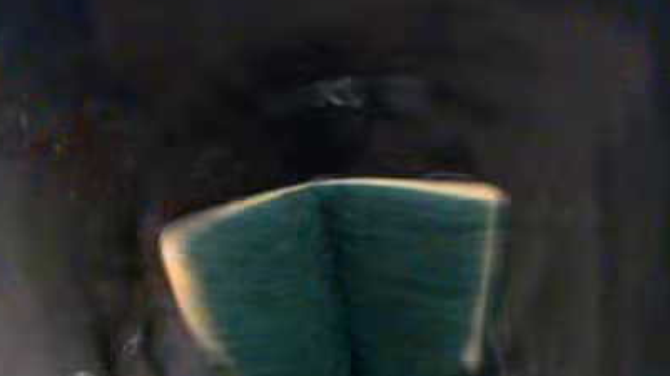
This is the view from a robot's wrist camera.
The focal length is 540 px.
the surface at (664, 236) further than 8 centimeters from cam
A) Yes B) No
A
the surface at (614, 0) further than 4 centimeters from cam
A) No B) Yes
B
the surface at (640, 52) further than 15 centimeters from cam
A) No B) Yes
A
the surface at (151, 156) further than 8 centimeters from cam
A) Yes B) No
A
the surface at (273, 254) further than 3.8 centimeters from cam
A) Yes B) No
A
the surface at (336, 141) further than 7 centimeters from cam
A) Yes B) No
A
